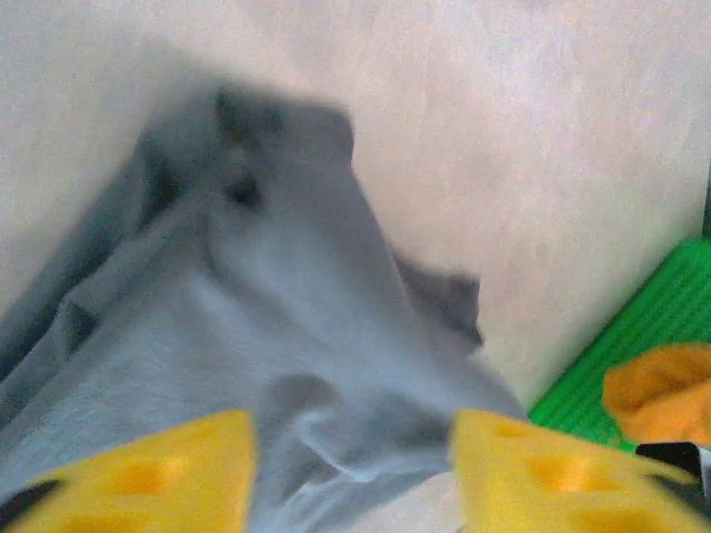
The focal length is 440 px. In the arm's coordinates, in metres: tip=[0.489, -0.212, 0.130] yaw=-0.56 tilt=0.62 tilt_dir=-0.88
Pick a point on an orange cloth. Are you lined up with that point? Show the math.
Orange cloth: pixel (658, 394)
Spot straight below the gripper: (213, 252)
Offset right in the picture ≈ 0.333 m
Offset up in the picture ≈ -0.243 m
Picture right, in the arm's axes = (cos(yaw), sin(yaw)) = (cos(-0.56), sin(-0.56)) = (0.847, -0.531)
Picture up, in the arm's axes = (-sin(yaw), cos(yaw)) = (0.531, 0.847)
Move = offset right × picture right + offset up × picture up = 0.333 × (0.847, -0.531) + (-0.243) × (0.531, 0.847) = (0.153, -0.383) m
Target = tip + move = (0.489, -0.212) + (0.153, -0.383) = (0.642, -0.595) m
Distance to move = √(0.153² + (-0.383)²) = 0.412 m
Lined up (within 0.02 m)? 0.412 ≥ 0.02, so no
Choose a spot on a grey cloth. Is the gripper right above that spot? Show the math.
Grey cloth: pixel (230, 278)
Spot straight below the gripper: (213, 252)
Offset right in the picture ≈ 0.004 m
Offset up in the picture ≈ -0.012 m
Picture right, in the arm's axes = (cos(yaw), sin(yaw)) = (cos(-0.56), sin(-0.56)) = (0.847, -0.531)
Picture up, in the arm's axes = (-sin(yaw), cos(yaw)) = (0.531, 0.847)
Move = offset right × picture right + offset up × picture up = 0.004 × (0.847, -0.531) + (-0.012) × (0.531, 0.847) = (-0.003, -0.012) m
Target = tip + move = (0.489, -0.212) + (-0.003, -0.012) = (0.486, -0.224) m
Distance to move = √((-0.003)² + (-0.012)²) = 0.012 m
Lined up (within 0.02 m)? 0.012 < 0.02, so yes
